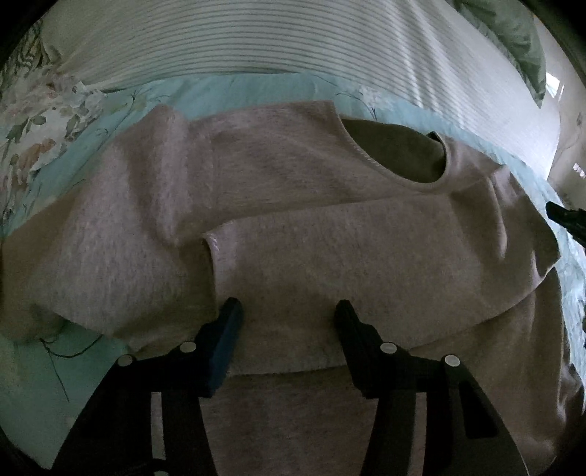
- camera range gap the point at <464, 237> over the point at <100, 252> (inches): 2.7
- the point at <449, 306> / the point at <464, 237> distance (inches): 2.9
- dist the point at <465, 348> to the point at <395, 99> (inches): 14.4
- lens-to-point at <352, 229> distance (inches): 5.6
